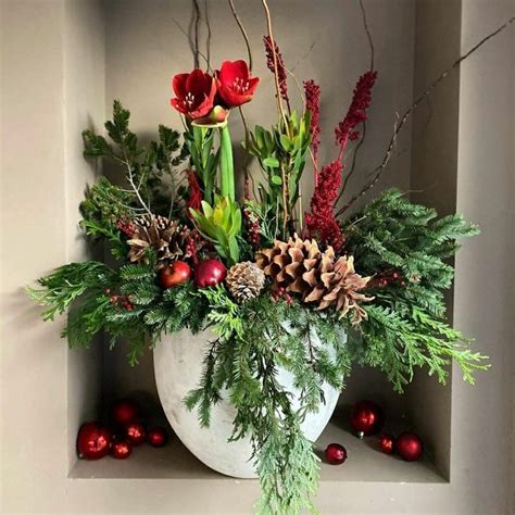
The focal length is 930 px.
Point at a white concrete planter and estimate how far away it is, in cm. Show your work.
Pixel: (213, 439)
Endpoints: (154, 367), (315, 439)
Apparent span = sqrt((315 - 154)**2 + (439 - 367)**2) = 176 px
True span ~ 37.1 cm
Depth = focal length * true span / apparent span = 930 * 37.1 / 176 = 196.0 cm
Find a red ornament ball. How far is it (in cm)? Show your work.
Pixel: (93, 441)
Endpoints: (91, 459), (95, 422)
Apparent span = sqrt((95 - 91)**2 + (459 - 422)**2) = 37 px
True span ~ 8.4 cm
Depth = focal length * true span / apparent span = 930 * 8.4 / 37 = 211.1 cm
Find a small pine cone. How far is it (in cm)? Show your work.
Pixel: (158, 239)
Endpoints: (127, 240), (186, 239)
Apparent span = sqrt((186 - 127)**2 + (240 - 239)**2) = 59 px
True span ~ 12.5 cm
Depth = focal length * true span / apparent span = 930 * 12.5 / 59 = 197.0 cm
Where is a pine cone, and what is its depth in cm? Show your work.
Pixel: (315, 275)
Endpoints: (261, 250), (369, 300)
Apparent span = sqrt((369 - 261)**2 + (300 - 250)**2) = 119 px
True span ~ 24.1 cm
Depth = focal length * true span / apparent span = 930 * 24.1 / 119 = 188.3 cm
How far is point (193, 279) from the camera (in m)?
1.924
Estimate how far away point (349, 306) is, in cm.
186.0
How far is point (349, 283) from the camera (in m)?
1.867
